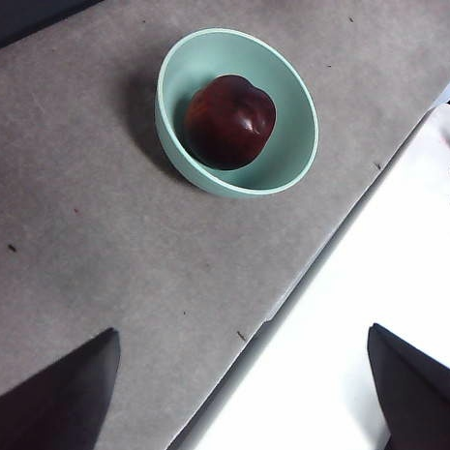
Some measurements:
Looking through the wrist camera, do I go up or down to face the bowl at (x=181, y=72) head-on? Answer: Up.
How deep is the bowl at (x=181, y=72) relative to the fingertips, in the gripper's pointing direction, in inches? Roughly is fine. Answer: 9 inches.
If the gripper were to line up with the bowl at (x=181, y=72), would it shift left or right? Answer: Left.
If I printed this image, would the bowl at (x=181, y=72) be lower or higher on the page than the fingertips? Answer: Higher.
